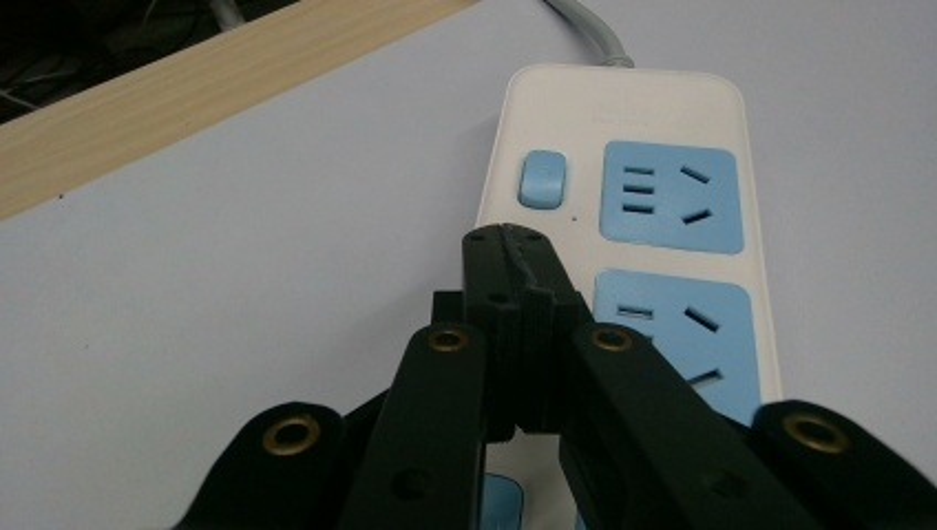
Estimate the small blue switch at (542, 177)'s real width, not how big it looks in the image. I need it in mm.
approx. 12 millimeters

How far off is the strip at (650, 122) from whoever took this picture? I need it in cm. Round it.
approx. 14 centimeters

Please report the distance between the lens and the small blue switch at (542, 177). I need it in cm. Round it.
approx. 13 centimeters

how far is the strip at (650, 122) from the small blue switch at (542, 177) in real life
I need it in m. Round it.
approx. 0.04 meters

